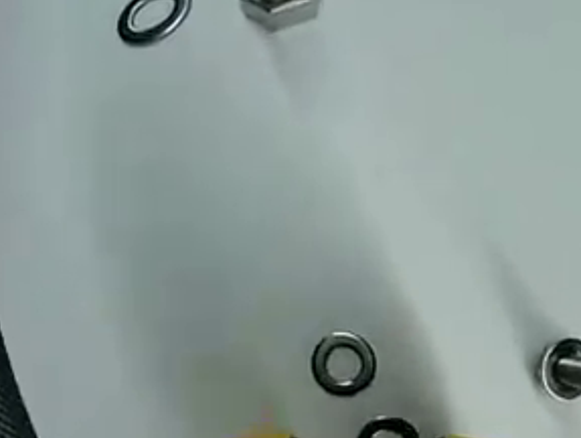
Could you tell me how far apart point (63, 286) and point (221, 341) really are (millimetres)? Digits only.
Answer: 68
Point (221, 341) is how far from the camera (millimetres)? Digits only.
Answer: 131
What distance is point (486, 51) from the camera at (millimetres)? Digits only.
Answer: 142
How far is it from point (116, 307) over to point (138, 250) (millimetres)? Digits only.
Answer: 21
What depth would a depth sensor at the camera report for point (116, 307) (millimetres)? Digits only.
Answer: 140
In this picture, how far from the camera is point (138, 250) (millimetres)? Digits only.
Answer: 143
